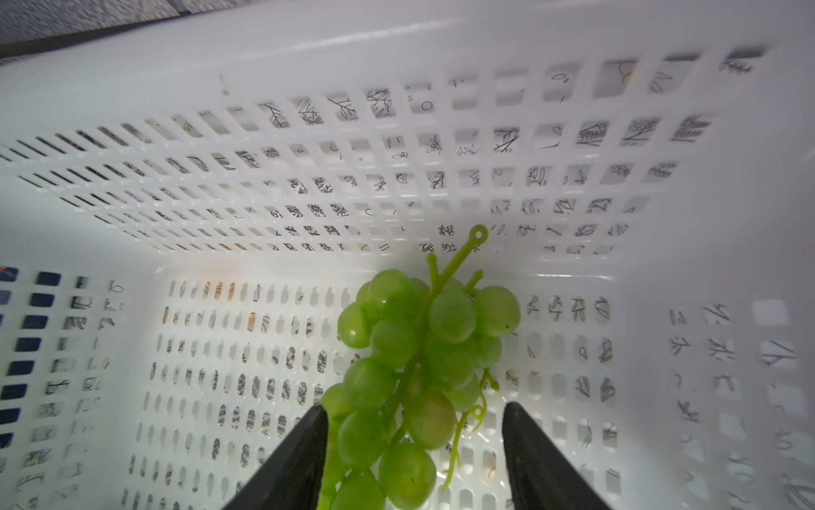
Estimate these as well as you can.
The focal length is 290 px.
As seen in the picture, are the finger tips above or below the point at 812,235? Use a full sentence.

The finger tips appear below the point at 812,235 in the picture.

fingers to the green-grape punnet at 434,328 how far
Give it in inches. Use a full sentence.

The Euclidean distance from the gripper fingertips to the green-grape punnet at 434,328 is 1.1 in.

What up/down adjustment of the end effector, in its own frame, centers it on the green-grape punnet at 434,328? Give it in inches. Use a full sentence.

The TCP, moving up or down in gripper coordinates to center on the green-grape punnet at 434,328, needs to go 0.8 in up.

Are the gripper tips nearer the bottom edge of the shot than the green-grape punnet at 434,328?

Yes.

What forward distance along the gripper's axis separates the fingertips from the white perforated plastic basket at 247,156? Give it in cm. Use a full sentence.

The approach-axis offset between the TCP and the white perforated plastic basket at 247,156 is 3.9 cm.

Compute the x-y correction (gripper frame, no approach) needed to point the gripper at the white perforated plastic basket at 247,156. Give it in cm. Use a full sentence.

To center the white perforated plastic basket at 247,156 on the tool axis, the gripper moves 5.7 cm left and 7.3 cm up.

